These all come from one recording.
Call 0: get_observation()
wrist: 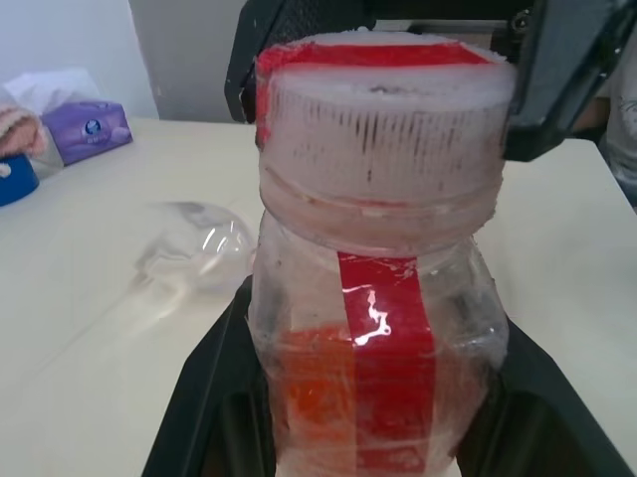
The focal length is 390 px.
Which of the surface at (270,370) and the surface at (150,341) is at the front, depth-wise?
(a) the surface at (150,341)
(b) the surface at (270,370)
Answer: (b) the surface at (270,370)
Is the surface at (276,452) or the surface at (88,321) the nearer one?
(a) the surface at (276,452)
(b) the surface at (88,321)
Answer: (a) the surface at (276,452)
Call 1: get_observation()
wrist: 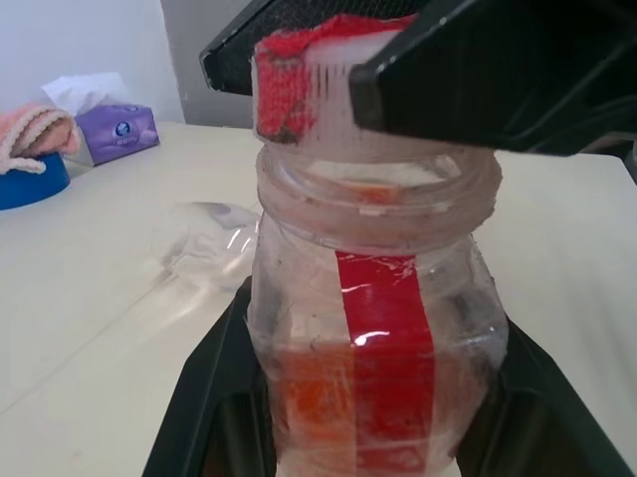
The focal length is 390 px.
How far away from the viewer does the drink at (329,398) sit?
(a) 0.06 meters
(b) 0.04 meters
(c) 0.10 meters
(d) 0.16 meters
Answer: (a) 0.06 meters
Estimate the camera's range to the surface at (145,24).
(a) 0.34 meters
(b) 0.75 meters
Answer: (b) 0.75 meters
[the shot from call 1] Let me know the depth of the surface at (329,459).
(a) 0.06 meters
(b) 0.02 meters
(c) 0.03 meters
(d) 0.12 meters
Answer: (a) 0.06 meters
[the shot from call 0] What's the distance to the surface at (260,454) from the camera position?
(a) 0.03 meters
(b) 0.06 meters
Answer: (b) 0.06 meters
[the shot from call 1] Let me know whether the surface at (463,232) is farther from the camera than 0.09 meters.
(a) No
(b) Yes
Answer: (a) No
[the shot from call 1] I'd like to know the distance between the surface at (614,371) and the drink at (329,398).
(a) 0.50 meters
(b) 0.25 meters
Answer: (b) 0.25 meters
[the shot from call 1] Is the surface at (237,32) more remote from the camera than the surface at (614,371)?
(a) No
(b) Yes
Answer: (a) No
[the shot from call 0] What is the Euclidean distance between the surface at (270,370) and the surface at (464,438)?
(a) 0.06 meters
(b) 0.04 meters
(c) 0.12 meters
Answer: (b) 0.04 meters
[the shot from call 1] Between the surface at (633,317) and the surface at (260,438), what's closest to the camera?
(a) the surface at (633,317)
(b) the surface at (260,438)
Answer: (b) the surface at (260,438)
